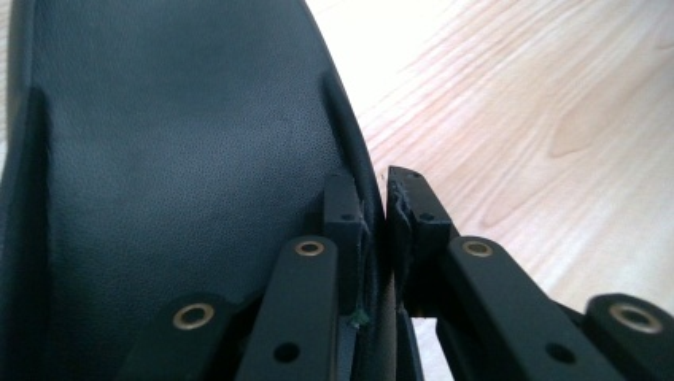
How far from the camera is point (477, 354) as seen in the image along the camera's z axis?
0.060 m

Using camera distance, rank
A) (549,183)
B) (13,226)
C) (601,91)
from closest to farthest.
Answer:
(13,226) → (549,183) → (601,91)

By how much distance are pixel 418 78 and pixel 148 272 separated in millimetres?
132

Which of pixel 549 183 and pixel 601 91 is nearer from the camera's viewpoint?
pixel 549 183

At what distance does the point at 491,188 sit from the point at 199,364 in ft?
0.486

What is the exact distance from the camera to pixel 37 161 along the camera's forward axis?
0.299 ft

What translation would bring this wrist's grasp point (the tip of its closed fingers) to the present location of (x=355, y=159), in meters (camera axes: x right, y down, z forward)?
(-0.004, -0.013, 0.007)

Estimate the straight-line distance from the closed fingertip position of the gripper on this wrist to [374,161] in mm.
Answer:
37

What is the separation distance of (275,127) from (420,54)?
0.272 feet

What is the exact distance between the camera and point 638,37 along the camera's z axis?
214 mm

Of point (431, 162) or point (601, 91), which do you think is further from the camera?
point (601, 91)

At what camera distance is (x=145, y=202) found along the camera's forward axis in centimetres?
9.9

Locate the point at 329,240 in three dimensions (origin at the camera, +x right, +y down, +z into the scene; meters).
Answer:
(-0.002, 0.011, 0.076)

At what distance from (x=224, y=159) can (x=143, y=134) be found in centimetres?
2.4

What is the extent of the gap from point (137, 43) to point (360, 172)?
3.15 inches

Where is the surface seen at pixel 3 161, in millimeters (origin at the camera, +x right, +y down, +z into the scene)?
(-88, -8, 91)

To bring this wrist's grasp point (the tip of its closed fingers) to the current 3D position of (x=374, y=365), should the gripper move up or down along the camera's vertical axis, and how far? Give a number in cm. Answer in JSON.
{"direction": "down", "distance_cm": 4.6}

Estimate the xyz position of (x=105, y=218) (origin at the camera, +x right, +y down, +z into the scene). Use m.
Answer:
(-0.065, 0.008, 0.096)

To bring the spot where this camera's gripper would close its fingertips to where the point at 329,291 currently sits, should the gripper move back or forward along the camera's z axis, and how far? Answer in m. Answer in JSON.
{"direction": "back", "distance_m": 0.050}

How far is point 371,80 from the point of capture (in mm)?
150

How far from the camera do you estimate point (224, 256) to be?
103 mm

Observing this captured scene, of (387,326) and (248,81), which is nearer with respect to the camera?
(387,326)

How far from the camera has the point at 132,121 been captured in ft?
0.333

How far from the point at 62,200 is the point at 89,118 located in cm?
2.4

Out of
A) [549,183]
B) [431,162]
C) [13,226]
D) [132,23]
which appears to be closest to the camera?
[13,226]

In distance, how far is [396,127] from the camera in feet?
0.495

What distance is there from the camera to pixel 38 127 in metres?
0.093
